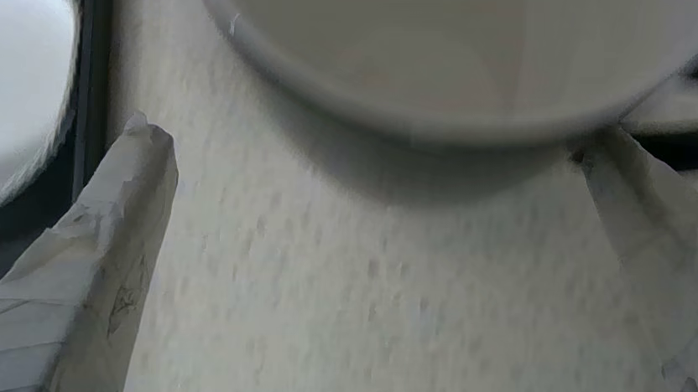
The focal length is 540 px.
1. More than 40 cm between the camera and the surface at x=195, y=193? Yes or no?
No
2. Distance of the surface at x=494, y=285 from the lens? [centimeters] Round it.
Approx. 15 cm
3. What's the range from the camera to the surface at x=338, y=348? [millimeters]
Approx. 142 mm
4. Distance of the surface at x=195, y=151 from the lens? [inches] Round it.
Approx. 6 in
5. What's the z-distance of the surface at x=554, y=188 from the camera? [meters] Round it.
Approx. 0.15 m
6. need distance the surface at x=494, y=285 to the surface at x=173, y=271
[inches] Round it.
Approx. 3 in
